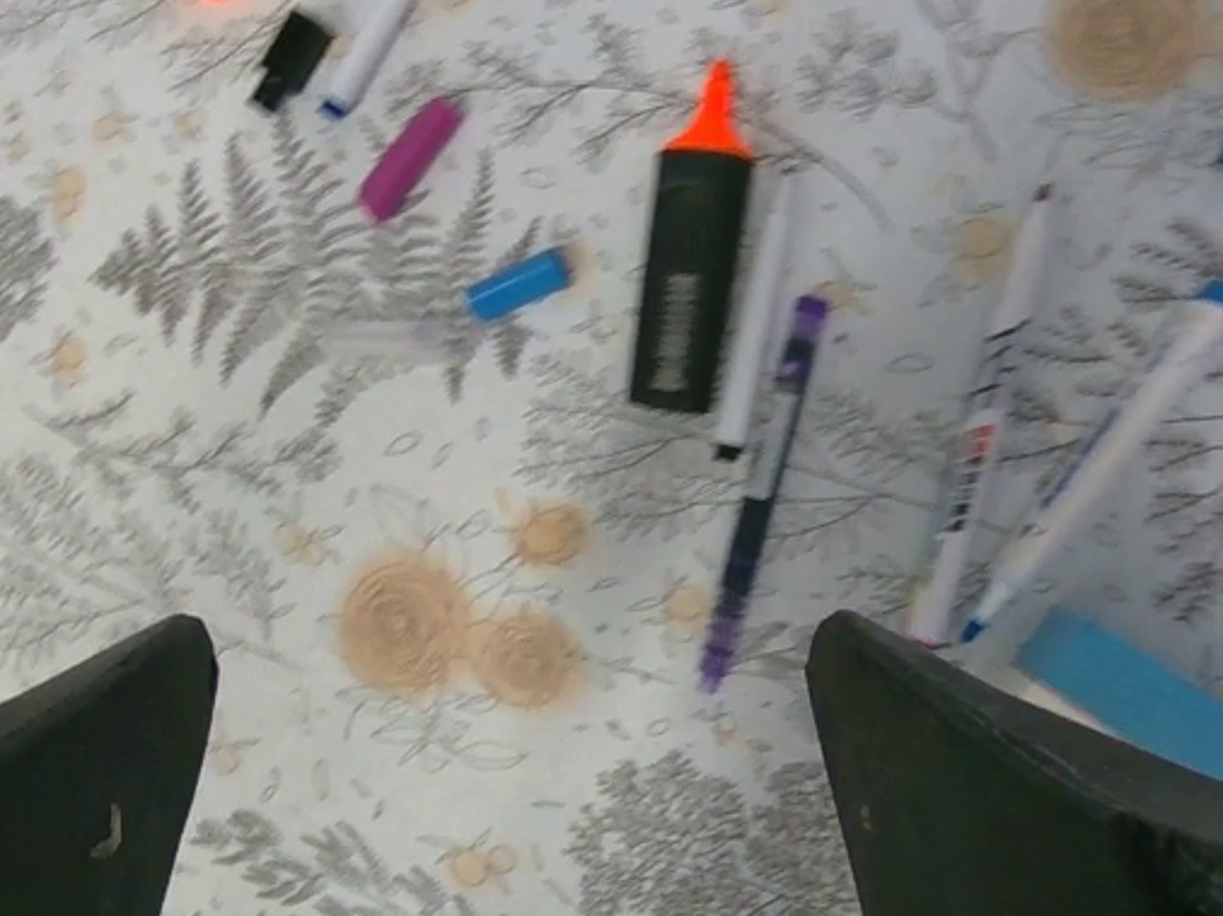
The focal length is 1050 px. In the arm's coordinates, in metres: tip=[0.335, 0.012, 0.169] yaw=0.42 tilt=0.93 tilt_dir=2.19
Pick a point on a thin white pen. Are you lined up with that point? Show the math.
Thin white pen: pixel (764, 303)
Where the gripper would land if lowered straight down: (661, 585)
Error right in the image ~ 0.031 m
Error up in the image ~ 0.080 m
Image right, in the arm's axes = (cos(yaw), sin(yaw)) = (cos(0.42), sin(0.42)) = (0.913, 0.408)
Image up, in the arm's axes = (-sin(yaw), cos(yaw)) = (-0.408, 0.913)
Move = error right * image right + error up * image up = 0.031 * (0.913, 0.408) + 0.080 * (-0.408, 0.913) = (-0.004, 0.086) m
Goal = tip + move = (0.335, 0.012) + (-0.004, 0.086) = (0.331, 0.098) m
Distance to move = sqrt((-0.004)**2 + 0.086**2) = 0.086 m
Lined up (within 0.02 m)? 0.086 >= 0.02, so no
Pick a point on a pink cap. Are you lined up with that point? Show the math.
Pink cap: pixel (402, 167)
Where the gripper would land if lowered straight down: (661, 585)
Error right in the image ~ -0.077 m
Error up in the image ~ 0.130 m
Image right, in the arm's axes = (cos(yaw), sin(yaw)) = (cos(0.42), sin(0.42)) = (0.913, 0.408)
Image up, in the arm's axes = (-sin(yaw), cos(yaw)) = (-0.408, 0.913)
Move = error right * image right + error up * image up = -0.077 * (0.913, 0.408) + 0.130 * (-0.408, 0.913) = (-0.123, 0.087) m
Goal = tip + move = (0.335, 0.012) + (-0.123, 0.087) = (0.212, 0.099) m
Distance to move = sqrt((-0.123)**2 + 0.087**2) = 0.151 m
Lined up (within 0.02 m)? 0.151 >= 0.02, so no
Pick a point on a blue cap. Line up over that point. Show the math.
Blue cap: pixel (530, 279)
Where the gripper would land if lowered straight down: (661, 585)
Error right in the image ~ -0.037 m
Error up in the image ~ 0.092 m
Image right, in the arm's axes = (cos(yaw), sin(yaw)) = (cos(0.42), sin(0.42)) = (0.913, 0.408)
Image up, in the arm's axes = (-sin(yaw), cos(yaw)) = (-0.408, 0.913)
Move = error right * image right + error up * image up = -0.037 * (0.913, 0.408) + 0.092 * (-0.408, 0.913) = (-0.071, 0.069) m
Goal = tip + move = (0.335, 0.012) + (-0.071, 0.069) = (0.264, 0.081) m
Distance to move = sqrt((-0.071)**2 + 0.069**2) = 0.099 m
Lined up before the move (within 0.02 m)? 0.099 >= 0.02, so no
